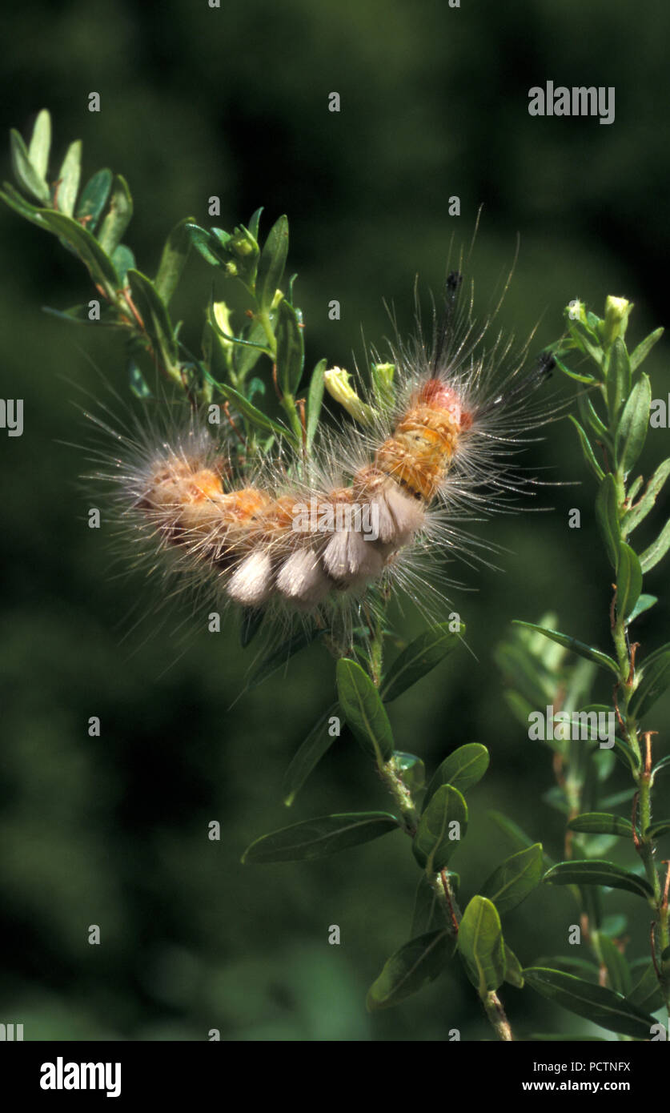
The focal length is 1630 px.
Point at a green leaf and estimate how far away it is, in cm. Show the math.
Pixel: (319, 837)
Edges: (242, 856), (396, 819)
Span in the image = √((396 − 242)² + (856 − 819)²) = 158 px
True span ≈ 1.1 cm
Depth = focal length × true span ÷ span in the image = 1630 × 1.1 ÷ 158 = 11.3 cm
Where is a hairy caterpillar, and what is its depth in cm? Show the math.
Pixel: (342, 482)
Edges: (151, 562), (552, 365)
Span in the image = √((552 − 151)² + (562 − 365)²) = 447 px
True span ≈ 3.4 cm
Depth = focal length × true span ÷ span in the image = 1630 × 3.4 ÷ 447 = 12.4 cm
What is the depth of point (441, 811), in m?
0.108
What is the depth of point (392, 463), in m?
0.121
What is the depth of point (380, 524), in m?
0.116
